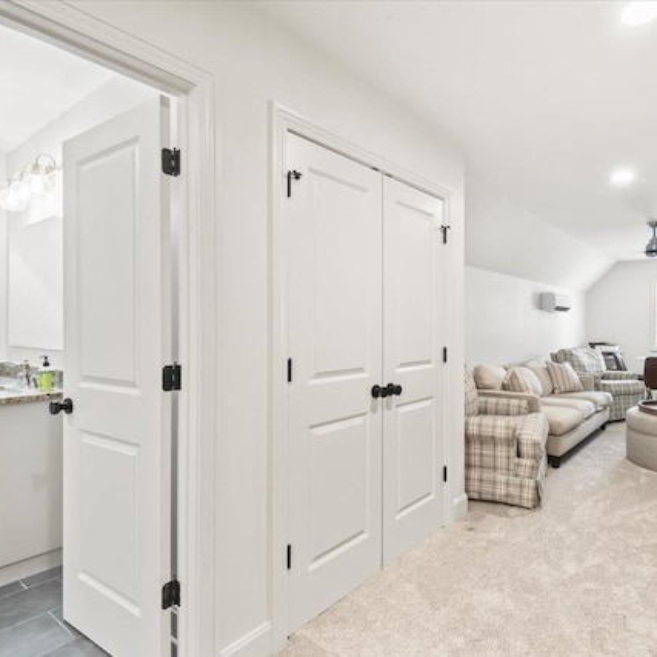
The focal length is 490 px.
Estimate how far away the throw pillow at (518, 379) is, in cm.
473.4
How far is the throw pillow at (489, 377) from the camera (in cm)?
471.5
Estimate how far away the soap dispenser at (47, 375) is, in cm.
269.3
